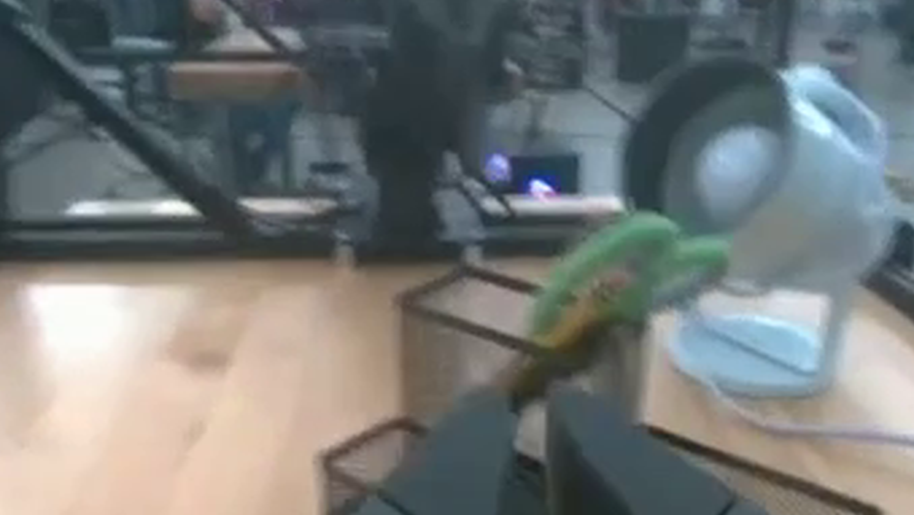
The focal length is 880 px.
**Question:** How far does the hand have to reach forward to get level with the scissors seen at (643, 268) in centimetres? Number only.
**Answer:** 20.3

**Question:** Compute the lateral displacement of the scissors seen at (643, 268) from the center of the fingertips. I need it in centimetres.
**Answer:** right by 5.8

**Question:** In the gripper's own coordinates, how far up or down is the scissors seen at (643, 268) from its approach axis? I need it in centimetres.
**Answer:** down by 4.8

